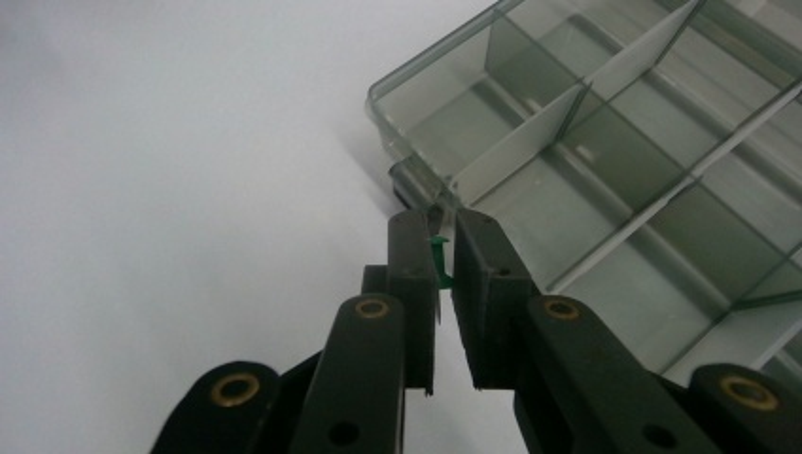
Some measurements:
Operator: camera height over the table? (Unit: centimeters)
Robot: 16.8 centimetres.
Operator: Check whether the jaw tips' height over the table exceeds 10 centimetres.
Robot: No.
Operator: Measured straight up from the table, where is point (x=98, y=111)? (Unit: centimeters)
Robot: 0.0 centimetres.
